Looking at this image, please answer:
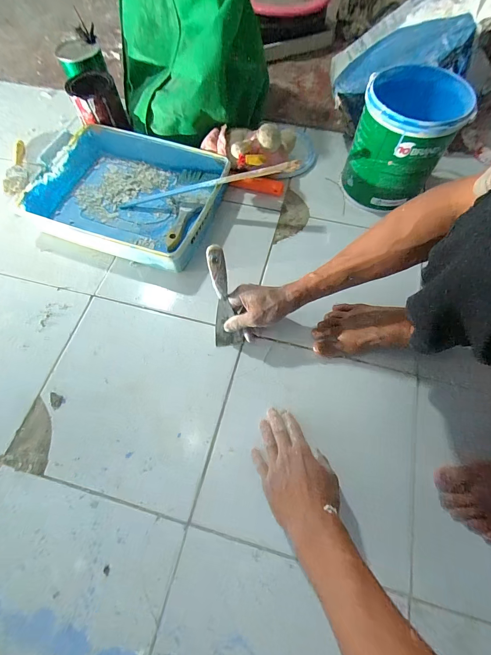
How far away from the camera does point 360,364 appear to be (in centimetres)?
50.7

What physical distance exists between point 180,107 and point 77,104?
0.23 metres

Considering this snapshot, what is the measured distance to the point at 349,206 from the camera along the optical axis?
2.149ft

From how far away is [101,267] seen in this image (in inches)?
23.10

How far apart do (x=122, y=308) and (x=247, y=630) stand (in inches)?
20.10

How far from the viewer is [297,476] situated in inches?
13.81

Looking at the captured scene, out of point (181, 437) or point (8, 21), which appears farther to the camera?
point (8, 21)

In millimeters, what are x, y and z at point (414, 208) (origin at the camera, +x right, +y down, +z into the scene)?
(204, -143, 355)

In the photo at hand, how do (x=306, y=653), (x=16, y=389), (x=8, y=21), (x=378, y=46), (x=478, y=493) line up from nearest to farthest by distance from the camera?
(x=306, y=653)
(x=478, y=493)
(x=16, y=389)
(x=378, y=46)
(x=8, y=21)

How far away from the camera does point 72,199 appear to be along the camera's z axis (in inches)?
25.82

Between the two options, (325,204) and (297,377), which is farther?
(325,204)

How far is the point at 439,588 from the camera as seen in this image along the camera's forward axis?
1.264ft

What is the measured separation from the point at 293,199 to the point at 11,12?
4.275 ft

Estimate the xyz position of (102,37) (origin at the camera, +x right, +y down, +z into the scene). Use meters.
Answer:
(-0.475, -0.964, 0.980)

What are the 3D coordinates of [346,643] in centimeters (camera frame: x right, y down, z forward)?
(7.8, 24.2, 22.5)

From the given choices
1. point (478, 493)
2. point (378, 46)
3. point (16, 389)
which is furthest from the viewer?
point (378, 46)

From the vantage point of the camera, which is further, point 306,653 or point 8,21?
point 8,21

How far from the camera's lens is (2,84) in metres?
0.85

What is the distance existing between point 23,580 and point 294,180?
2.758ft

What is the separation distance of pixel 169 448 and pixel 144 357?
15.9 centimetres

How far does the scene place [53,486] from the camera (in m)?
0.43

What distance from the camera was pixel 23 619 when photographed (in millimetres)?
374

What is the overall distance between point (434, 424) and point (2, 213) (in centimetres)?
96.8
